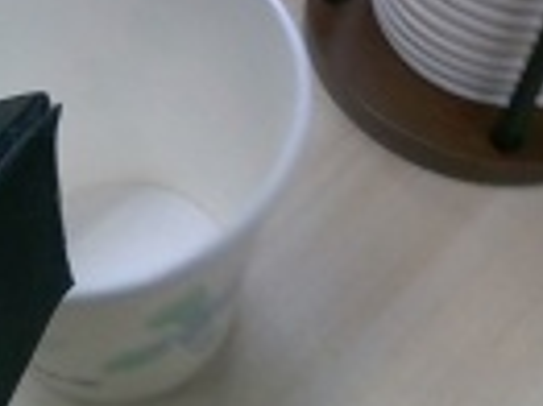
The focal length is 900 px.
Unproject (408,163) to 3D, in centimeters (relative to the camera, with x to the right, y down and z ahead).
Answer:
(3.6, -1.1, 23.8)

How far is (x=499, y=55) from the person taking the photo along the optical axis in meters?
0.22

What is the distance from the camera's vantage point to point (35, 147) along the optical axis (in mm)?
91

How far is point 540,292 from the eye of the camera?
22.2 cm

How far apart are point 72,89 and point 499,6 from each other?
0.10 m

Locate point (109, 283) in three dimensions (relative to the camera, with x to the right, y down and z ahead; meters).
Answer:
(-0.025, 0.012, 0.143)

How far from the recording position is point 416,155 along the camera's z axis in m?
0.23

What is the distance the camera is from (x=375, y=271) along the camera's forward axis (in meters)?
0.22

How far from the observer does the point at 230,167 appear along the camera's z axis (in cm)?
21.0

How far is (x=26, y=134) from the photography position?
90mm

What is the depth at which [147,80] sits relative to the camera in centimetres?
20.1

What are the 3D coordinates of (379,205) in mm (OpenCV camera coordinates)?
(28, 0, 231)

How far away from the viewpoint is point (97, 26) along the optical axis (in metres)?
0.19

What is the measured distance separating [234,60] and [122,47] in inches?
1.04
